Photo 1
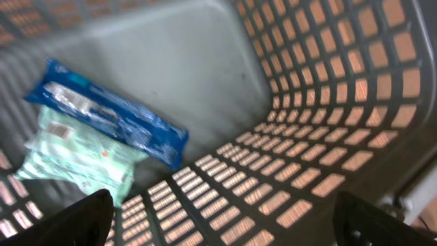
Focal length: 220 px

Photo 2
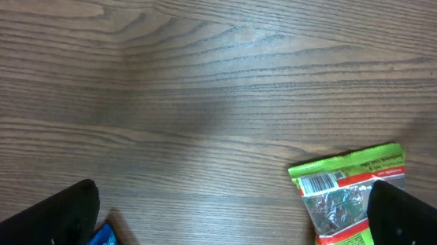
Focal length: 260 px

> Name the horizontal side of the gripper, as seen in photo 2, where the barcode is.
right
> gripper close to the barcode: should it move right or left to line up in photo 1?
left
